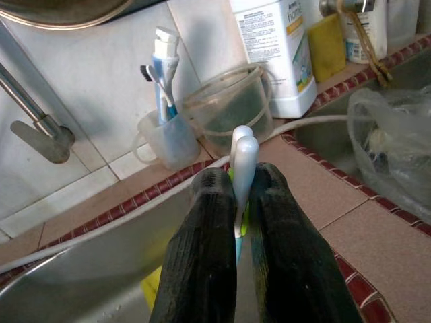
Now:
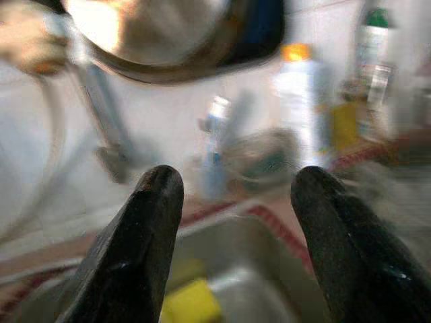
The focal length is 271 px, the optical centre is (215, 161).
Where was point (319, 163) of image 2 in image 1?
[300, 102]
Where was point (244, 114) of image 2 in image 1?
[202, 50]
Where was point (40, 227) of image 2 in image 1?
out of view
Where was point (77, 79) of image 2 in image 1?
out of view
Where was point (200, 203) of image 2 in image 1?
[168, 170]
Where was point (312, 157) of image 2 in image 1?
[291, 93]
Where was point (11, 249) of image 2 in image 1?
out of view
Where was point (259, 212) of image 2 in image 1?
hidden
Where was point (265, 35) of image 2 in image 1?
out of view
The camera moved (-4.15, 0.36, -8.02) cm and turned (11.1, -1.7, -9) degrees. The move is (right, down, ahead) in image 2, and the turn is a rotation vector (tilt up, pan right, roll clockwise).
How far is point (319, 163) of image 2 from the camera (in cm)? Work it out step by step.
Same point in image 1: (300, 102)
Lens distortion: small
Corrected for the turn = (300, 102) rotated by (-11.1, 1.7, 9) degrees = (311, 169)
Parallax in x = 311 − 319 = -8 px, too small to triangulate
Depth by eye ≈ 47.0 cm
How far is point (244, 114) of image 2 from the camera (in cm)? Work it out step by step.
Same point in image 1: (202, 50)
Lens distortion: small
Corrected for the turn = (202, 50) rotated by (-11.1, 1.7, 9) degrees = (223, 107)
Parallax in x = 223 − 244 = -21 px
Pixels from centre = 223 − 215 = 8 px
Depth = (focal length × move right − pixels from centre × move ahead) ÷ parallax = (271 × (-4.15) − 8 × (-8.02)) ÷ (-21) = (-1124.65 − (-64.16)) ÷ (-21) = -1060.49 ÷ (-21) = 50.5 cm
